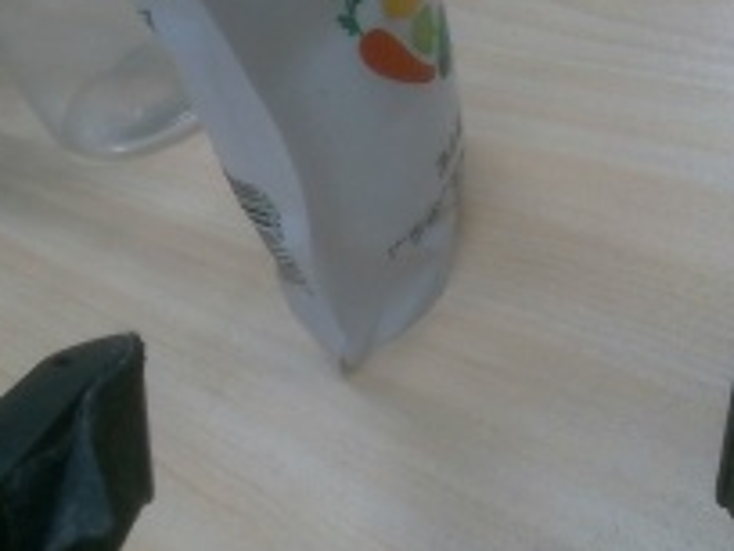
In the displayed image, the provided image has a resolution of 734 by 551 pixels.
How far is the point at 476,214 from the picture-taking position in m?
0.20

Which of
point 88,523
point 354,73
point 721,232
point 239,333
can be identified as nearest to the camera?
point 88,523

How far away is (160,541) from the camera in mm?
165

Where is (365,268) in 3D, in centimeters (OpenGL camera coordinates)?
(0.0, 0.1, -16.4)

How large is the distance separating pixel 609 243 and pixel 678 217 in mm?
16

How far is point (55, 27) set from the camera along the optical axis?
0.23m

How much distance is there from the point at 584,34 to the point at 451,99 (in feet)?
0.30

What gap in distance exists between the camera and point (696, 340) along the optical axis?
0.526ft

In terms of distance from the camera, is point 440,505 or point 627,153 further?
point 627,153

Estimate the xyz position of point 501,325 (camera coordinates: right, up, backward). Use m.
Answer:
(0.030, -0.012, -0.176)

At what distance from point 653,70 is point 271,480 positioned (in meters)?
0.15

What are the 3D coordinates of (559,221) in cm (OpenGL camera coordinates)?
(4.7, 1.3, -19.1)

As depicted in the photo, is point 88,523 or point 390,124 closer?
point 88,523

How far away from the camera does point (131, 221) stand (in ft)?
0.79

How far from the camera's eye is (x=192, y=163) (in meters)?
0.25

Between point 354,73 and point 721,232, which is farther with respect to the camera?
point 721,232

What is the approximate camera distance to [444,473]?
0.16 m

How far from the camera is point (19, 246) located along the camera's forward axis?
0.814 feet

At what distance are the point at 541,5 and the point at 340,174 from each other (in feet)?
0.44

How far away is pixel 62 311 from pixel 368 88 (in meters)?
0.12

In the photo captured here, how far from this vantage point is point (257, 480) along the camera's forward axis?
0.17m

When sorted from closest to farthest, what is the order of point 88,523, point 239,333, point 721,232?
point 88,523
point 721,232
point 239,333

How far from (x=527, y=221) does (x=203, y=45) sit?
0.10 meters
